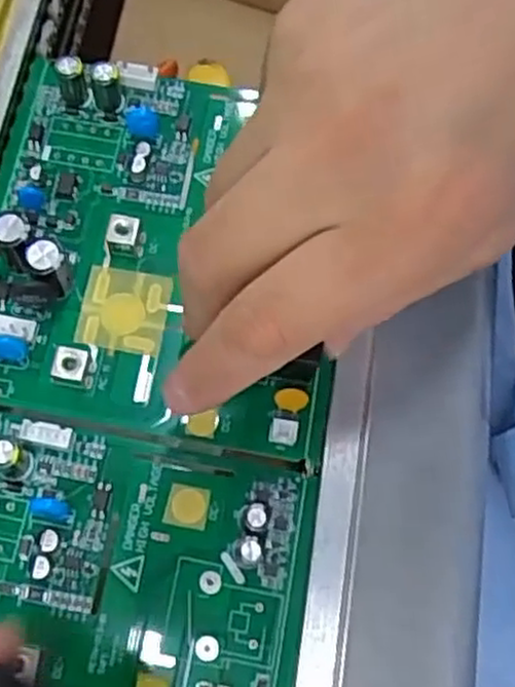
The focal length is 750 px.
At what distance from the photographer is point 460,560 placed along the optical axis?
0.714 feet

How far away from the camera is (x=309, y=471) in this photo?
0.766 feet

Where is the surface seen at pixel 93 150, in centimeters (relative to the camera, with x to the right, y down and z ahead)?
(-5.8, -6.8, 26.1)

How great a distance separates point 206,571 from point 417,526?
0.205 feet

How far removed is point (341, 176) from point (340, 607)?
0.404 ft

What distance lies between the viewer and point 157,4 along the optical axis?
1.385ft

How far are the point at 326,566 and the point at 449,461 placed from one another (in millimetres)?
47

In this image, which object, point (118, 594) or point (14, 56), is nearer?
point (118, 594)

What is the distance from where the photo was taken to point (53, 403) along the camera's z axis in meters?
0.23

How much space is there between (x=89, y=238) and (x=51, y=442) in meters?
0.07

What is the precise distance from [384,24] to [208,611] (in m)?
0.16

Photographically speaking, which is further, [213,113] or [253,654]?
[213,113]

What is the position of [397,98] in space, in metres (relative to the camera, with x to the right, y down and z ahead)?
(0.027, -0.049, 0.152)

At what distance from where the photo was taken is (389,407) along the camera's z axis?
0.23 m

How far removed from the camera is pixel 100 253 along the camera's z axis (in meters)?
0.25

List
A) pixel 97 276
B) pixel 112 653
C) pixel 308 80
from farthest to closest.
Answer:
pixel 97 276 → pixel 112 653 → pixel 308 80

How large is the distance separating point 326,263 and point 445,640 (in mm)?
117

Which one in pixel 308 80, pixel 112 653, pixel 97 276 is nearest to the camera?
pixel 308 80

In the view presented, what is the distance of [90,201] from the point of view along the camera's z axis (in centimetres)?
25.3

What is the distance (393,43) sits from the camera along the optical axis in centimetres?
15.9

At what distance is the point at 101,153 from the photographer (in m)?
0.26

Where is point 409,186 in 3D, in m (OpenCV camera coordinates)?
(0.030, -0.031, 0.151)

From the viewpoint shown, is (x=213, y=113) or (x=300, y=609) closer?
(x=300, y=609)
